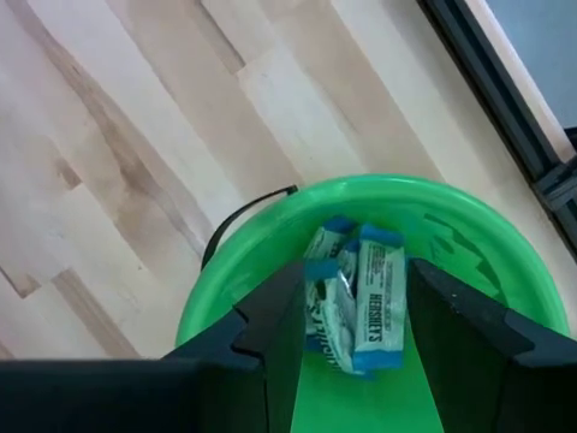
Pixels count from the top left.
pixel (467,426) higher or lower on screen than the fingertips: lower
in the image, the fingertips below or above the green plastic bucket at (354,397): above
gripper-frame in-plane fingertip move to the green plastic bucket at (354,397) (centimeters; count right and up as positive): 0.5, -14.4
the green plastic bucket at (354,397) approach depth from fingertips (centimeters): 9.9
